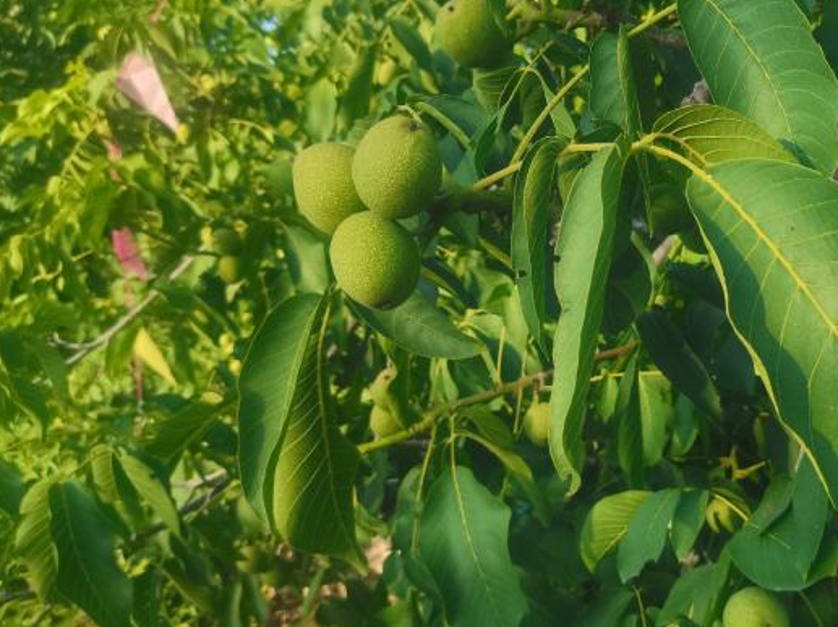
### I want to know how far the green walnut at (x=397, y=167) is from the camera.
55.4 cm

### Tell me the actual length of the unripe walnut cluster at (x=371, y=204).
8.1 cm

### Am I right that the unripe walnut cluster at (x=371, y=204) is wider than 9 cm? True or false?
False

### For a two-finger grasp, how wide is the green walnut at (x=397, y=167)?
3.9 cm

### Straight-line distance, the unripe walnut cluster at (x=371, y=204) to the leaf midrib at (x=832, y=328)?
22.9 cm

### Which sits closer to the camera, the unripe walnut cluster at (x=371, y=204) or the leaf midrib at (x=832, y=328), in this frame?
The leaf midrib

